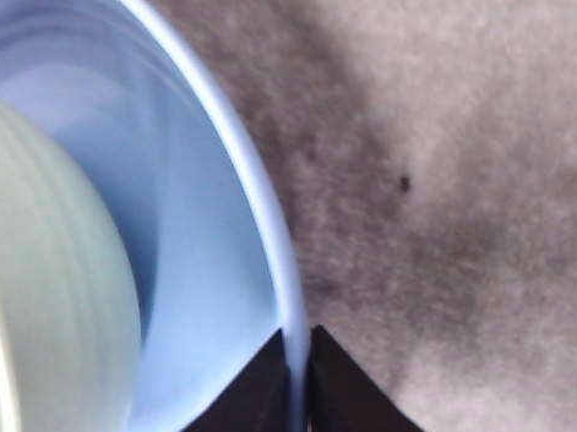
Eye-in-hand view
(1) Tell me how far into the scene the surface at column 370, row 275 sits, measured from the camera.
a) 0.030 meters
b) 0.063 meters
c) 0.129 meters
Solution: c)
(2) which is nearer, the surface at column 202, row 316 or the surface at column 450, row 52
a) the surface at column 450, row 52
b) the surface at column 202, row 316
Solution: a)
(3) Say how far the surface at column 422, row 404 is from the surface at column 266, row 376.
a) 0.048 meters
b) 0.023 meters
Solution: a)
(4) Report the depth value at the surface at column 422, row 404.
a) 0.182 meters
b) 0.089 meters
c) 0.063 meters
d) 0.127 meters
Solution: d)
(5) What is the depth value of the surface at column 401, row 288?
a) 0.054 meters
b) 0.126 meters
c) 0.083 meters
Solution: b)
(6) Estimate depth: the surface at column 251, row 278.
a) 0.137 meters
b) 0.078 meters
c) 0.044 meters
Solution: a)
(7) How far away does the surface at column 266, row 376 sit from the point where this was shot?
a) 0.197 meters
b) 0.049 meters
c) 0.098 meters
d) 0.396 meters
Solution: c)
